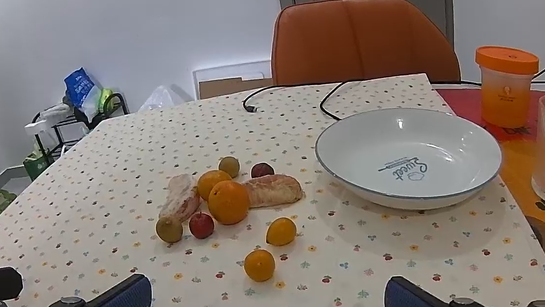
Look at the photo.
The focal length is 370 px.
> Which object is larger in real-world size, the small orange at x=229, y=201 or the yellow fruit at x=259, y=264?
small orange
> What horizontal direction, left or right, takes the small orange at x=229, y=201 to the white bowl at x=401, y=157 in this picture?
right
> When the white bowl at x=401, y=157 is moved to the yellow fruit at x=259, y=264, does it go right or left in the photo?
left
> relative to the yellow fruit at x=259, y=264, is the orange-lidded cup left or right in the picture?
right
